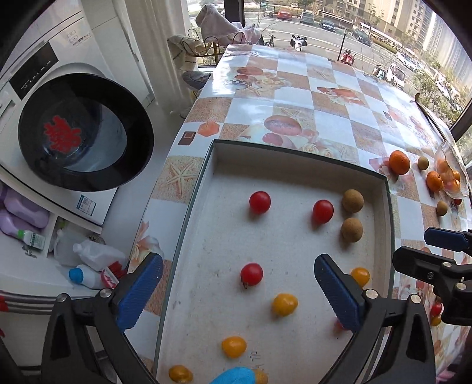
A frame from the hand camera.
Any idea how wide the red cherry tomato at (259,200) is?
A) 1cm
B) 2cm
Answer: B
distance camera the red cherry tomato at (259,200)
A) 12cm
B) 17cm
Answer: B
